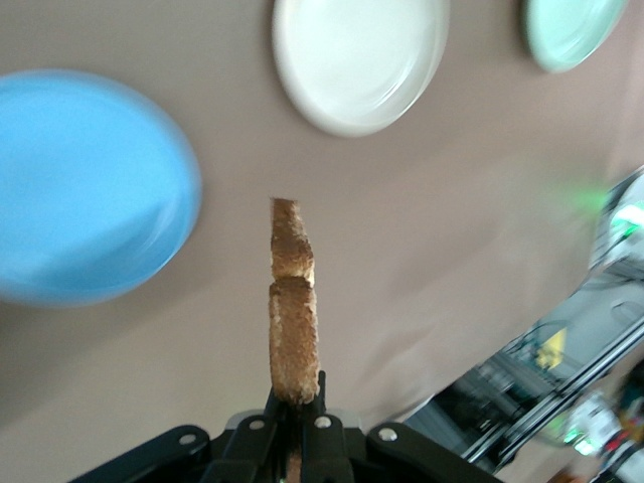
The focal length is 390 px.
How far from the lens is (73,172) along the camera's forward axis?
0.336m

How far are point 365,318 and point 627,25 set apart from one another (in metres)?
0.639

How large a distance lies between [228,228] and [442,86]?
326 mm

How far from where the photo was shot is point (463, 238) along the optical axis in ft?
2.162

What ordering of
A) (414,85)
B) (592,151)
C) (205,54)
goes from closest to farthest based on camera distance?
(205,54) → (414,85) → (592,151)

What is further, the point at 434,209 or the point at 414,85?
the point at 434,209

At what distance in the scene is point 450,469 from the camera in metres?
0.094

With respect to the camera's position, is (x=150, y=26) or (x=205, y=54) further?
(x=205, y=54)

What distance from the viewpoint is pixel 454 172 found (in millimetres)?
580

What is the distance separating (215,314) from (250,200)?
0.150m

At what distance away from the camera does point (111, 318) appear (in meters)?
0.417

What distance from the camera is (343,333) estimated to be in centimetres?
61.2

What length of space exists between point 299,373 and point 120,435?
1.570 ft

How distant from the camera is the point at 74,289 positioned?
0.372 m

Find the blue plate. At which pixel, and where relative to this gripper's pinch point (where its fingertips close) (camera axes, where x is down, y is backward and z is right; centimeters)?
(85, 186), offset (-11.5, -18.1, -20.4)

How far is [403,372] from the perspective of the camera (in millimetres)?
743

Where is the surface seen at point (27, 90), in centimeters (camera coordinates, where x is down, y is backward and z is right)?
(-11.8, -29.3, -22.6)

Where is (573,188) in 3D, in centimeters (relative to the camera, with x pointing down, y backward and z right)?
(-11.3, -76.3, 48.9)
